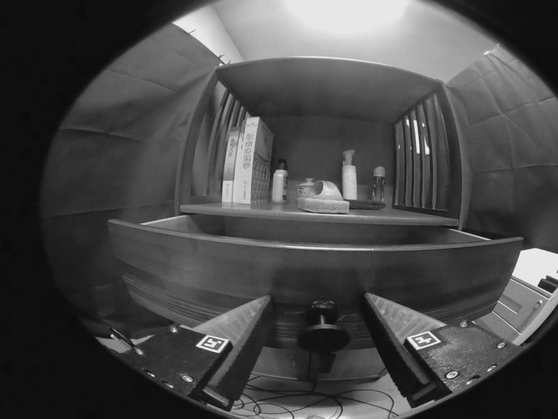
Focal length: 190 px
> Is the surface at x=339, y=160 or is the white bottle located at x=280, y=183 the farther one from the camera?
surface at x=339, y=160
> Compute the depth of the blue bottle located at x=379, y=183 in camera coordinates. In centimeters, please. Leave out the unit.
49.0
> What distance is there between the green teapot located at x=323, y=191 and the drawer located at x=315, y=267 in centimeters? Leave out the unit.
18.5
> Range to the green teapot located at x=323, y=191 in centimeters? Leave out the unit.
29.3
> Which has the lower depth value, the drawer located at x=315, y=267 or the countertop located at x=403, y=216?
drawer
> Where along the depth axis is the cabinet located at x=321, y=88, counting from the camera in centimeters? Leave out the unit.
40.5
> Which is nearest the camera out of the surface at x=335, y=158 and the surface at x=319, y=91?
surface at x=319, y=91
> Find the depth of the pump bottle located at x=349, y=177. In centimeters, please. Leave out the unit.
51.3
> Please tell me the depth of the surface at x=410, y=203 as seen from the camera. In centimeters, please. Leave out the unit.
45.2
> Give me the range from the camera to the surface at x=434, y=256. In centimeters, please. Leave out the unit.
11.5
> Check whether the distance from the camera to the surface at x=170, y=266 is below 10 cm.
no
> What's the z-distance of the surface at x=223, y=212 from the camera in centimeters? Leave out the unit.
30.8
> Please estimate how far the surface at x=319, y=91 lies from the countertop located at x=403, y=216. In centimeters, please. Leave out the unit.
43.3
